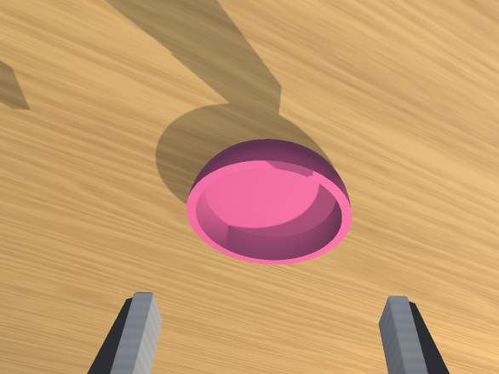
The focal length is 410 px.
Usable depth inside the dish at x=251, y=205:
1.0 cm
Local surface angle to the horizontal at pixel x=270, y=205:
0 deg
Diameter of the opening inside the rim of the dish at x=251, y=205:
4.9 cm
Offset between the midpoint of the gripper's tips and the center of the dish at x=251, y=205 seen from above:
0.4 cm
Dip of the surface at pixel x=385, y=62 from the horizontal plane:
0 deg
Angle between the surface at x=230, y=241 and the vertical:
5 deg
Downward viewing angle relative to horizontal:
42 deg
